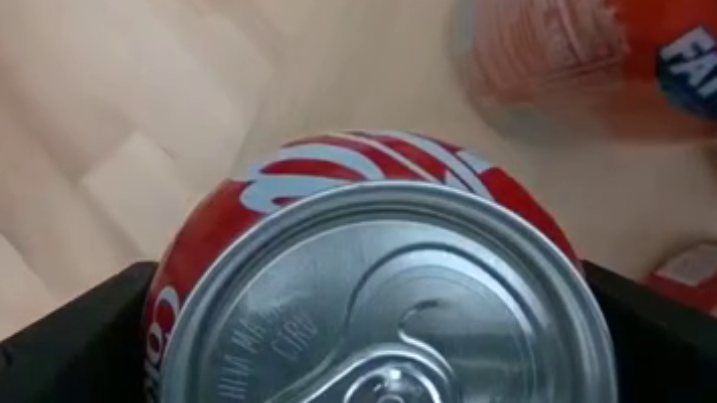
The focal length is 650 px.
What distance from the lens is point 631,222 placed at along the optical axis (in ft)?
0.698

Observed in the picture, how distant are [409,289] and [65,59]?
314 millimetres

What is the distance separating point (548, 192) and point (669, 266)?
4.1 cm

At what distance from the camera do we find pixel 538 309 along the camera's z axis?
0.256 ft

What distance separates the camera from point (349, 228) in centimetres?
7.3

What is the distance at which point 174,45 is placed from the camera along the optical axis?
337 millimetres

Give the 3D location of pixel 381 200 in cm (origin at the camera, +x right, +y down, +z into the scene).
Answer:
(0.2, 0.0, 7.4)

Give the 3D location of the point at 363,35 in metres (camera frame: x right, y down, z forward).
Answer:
(0.001, -0.051, 0.201)

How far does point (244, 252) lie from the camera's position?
2.85 inches

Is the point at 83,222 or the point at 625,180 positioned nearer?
the point at 625,180

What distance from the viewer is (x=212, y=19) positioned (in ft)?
1.107

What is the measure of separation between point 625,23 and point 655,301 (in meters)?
0.042

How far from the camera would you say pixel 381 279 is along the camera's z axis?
7.5 centimetres

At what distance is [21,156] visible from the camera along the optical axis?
1.094 feet

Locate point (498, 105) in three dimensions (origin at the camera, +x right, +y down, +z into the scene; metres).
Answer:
(0.043, -0.030, 0.206)

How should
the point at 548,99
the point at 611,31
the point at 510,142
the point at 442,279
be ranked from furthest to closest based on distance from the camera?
1. the point at 510,142
2. the point at 548,99
3. the point at 611,31
4. the point at 442,279

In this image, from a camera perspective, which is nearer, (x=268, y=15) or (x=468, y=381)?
(x=468, y=381)

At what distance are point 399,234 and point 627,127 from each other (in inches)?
3.02

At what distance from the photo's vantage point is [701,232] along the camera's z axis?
0.703ft

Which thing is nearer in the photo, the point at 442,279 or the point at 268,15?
the point at 442,279

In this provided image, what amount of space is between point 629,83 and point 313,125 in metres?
0.108

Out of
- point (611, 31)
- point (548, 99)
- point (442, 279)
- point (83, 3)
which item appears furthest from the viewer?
point (83, 3)

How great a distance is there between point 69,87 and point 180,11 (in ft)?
0.235
